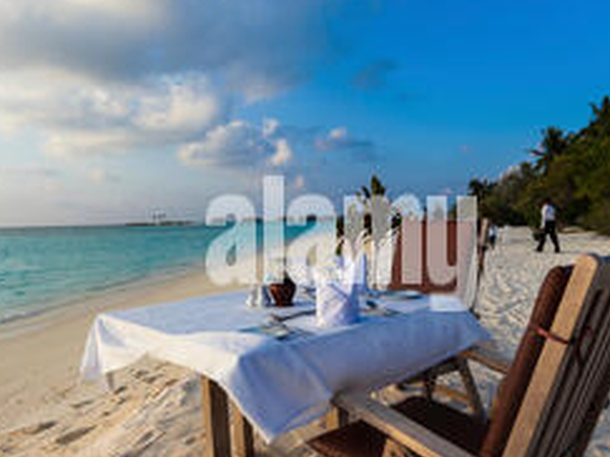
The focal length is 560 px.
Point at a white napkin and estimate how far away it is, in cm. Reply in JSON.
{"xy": [340, 292], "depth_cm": 156.6}
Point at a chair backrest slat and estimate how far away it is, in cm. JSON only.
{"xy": [578, 362], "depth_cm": 106.9}
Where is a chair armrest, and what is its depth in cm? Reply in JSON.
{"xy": [425, 443], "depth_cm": 112.8}
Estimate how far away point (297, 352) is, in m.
1.348
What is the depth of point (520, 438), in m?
1.049
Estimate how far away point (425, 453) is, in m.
1.111
